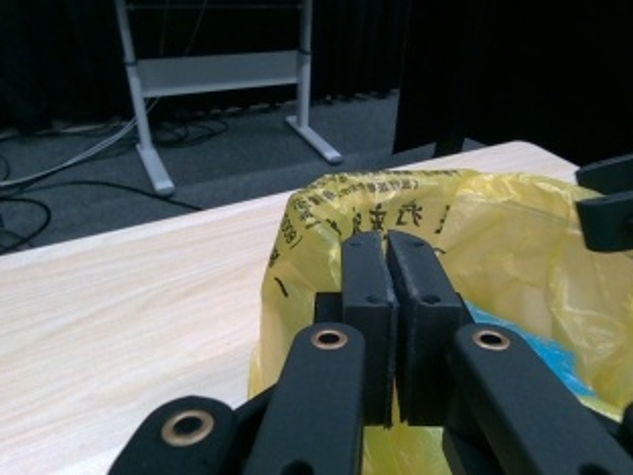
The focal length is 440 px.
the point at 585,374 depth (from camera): 21 cm
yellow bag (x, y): 544,260
